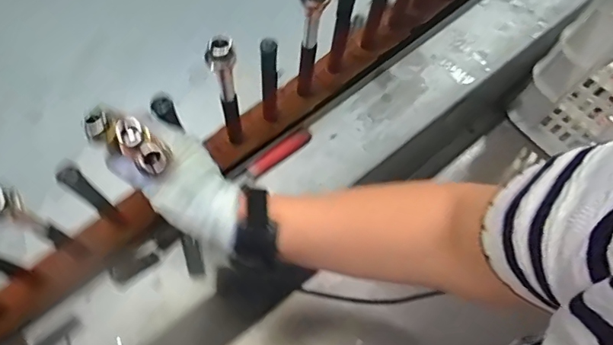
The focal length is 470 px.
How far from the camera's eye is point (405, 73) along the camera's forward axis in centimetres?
62.6

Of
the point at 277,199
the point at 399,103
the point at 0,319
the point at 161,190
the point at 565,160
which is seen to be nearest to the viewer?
the point at 565,160

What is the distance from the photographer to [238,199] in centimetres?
41.1

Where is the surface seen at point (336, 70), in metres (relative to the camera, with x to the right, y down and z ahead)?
(0.036, -0.130, 0.596)

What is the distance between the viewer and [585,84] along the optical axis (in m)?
0.660

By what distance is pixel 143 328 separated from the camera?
482 millimetres

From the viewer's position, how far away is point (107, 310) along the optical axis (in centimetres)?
48.7

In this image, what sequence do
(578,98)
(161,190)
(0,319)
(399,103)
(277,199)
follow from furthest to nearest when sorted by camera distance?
(578,98) > (399,103) > (0,319) > (277,199) > (161,190)

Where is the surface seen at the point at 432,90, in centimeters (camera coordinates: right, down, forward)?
(15.8, -10.5, 61.1)

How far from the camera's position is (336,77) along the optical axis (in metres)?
0.603

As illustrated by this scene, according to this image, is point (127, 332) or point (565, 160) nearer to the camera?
point (565, 160)

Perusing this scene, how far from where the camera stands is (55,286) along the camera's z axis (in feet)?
1.577

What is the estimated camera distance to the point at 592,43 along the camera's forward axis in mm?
612

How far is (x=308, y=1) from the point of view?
422 millimetres

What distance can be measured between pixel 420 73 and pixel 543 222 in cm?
37.2

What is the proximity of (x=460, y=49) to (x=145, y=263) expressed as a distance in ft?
1.591

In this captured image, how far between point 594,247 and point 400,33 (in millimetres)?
442

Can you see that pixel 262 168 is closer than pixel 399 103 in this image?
Yes

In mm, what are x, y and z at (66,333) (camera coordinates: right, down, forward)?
(-256, 172, 477)

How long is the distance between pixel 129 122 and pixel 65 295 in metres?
0.244

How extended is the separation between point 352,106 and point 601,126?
13.90 inches

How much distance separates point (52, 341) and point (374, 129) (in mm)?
436

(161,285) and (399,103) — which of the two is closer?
(161,285)
